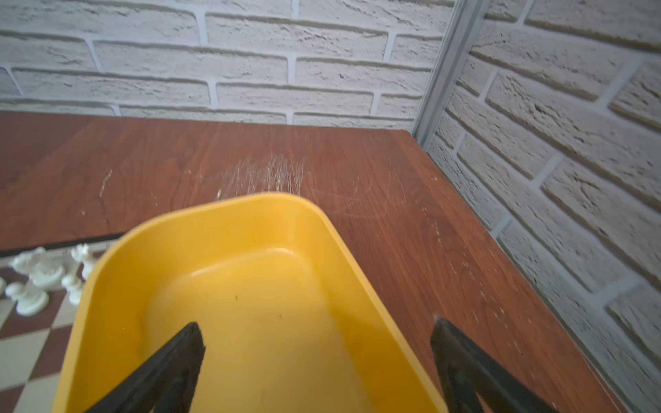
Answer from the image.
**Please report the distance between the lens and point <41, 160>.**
320 millimetres

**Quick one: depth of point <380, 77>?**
445 millimetres

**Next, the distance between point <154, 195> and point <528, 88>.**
496 millimetres

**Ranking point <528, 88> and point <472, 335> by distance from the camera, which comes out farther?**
Point <528, 88>

